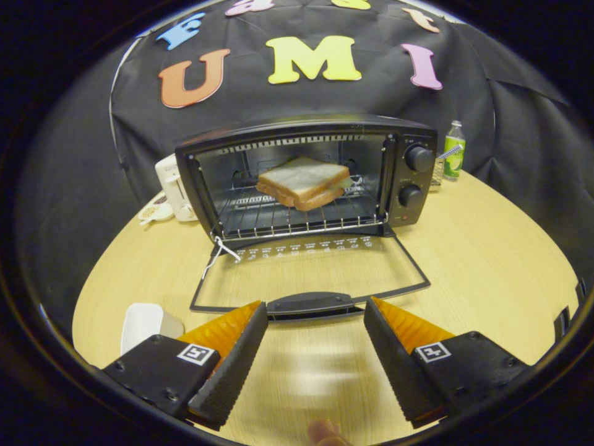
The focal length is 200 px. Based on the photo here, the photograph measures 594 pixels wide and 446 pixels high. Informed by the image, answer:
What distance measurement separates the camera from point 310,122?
0.19 metres

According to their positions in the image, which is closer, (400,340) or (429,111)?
(400,340)

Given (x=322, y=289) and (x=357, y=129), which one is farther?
(x=322, y=289)

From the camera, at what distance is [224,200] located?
1.023ft

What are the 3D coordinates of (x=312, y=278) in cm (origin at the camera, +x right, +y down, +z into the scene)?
(1.9, 8.1, 24.5)

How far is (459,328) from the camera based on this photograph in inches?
5.26

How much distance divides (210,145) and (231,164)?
0.16 metres

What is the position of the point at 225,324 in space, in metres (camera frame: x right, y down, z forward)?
(-0.047, 0.073, 0.105)

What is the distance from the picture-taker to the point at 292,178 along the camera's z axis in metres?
0.28

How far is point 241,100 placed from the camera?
549mm

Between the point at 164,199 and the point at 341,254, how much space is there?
1.600 feet

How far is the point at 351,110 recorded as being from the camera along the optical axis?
22.42 inches

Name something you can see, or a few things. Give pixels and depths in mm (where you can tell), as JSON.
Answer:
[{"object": "door handle", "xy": [310, 303]}, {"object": "round wooden table", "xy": [489, 266]}, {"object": "toaster oven", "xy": [413, 175], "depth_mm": 218}]

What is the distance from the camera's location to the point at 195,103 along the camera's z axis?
53.0 centimetres

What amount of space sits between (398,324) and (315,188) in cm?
21.0

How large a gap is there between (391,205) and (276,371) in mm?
267

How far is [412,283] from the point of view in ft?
0.70

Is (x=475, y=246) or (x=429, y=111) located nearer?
(x=475, y=246)
